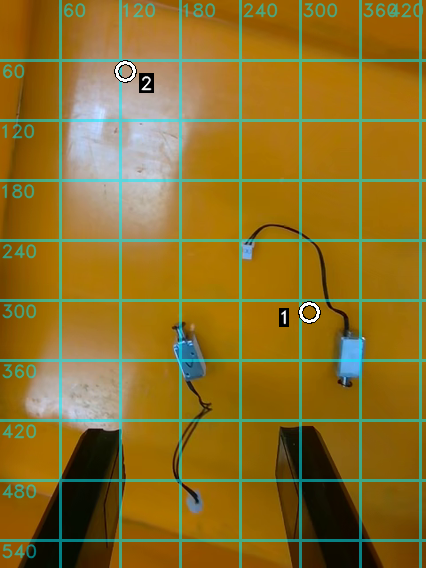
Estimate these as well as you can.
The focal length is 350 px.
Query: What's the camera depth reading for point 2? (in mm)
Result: 156
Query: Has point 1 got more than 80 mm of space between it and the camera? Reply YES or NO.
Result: YES.
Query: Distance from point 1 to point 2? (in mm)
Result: 142
